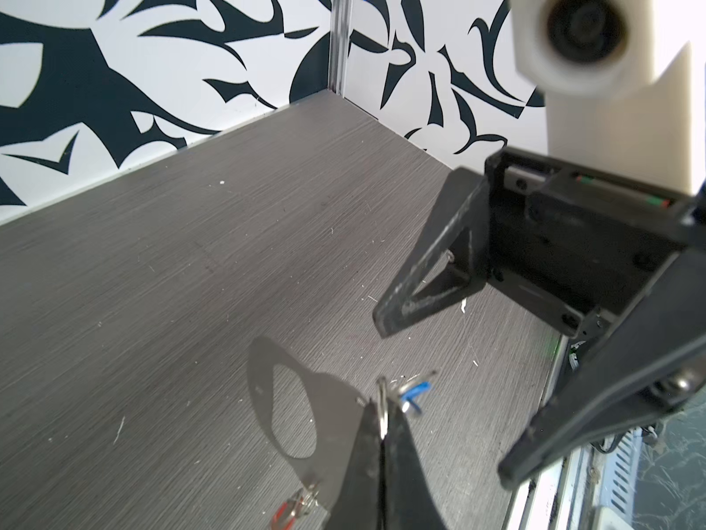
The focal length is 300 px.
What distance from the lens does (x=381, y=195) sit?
57.7 centimetres

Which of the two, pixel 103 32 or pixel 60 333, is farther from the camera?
pixel 103 32

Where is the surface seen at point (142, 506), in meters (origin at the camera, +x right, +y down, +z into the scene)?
(-0.194, 0.209, 0.306)

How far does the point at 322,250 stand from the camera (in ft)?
1.605

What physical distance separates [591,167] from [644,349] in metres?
0.072

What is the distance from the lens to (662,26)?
0.053 m

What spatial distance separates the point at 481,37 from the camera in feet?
1.752

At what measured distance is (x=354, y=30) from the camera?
2.293 feet

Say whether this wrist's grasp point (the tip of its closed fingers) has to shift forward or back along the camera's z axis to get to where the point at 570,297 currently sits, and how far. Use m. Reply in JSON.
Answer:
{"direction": "forward", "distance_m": 0.032}

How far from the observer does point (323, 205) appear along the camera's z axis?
1.785 feet

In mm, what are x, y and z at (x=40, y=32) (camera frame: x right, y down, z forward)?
(-384, -269, 396)

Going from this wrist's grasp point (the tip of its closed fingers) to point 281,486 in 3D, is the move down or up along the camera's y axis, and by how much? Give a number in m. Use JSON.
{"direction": "down", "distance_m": 0.165}

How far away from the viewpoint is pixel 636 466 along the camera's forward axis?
356mm

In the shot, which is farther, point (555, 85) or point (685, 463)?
point (685, 463)

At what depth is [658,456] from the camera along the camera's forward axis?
0.364 meters

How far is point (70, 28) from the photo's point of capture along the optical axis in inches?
16.20

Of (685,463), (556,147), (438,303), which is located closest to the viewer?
(556,147)

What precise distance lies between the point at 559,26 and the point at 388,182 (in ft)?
1.778

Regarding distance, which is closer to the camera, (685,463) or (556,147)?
(556,147)

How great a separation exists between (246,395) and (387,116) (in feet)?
2.262

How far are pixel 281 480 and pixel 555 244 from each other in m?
0.336

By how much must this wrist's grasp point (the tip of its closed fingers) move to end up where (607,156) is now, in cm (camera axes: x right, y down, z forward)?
(8.6, -8.5, 0.4)

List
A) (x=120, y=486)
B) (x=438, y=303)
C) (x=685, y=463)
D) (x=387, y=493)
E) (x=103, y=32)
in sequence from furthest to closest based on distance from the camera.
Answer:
(x=103, y=32) → (x=685, y=463) → (x=120, y=486) → (x=438, y=303) → (x=387, y=493)

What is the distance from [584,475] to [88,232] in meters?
0.728

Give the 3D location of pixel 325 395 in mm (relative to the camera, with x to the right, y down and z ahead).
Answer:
(-30, 148, 371)

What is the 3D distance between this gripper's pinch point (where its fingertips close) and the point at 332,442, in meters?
0.288

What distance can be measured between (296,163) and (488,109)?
16.43 inches
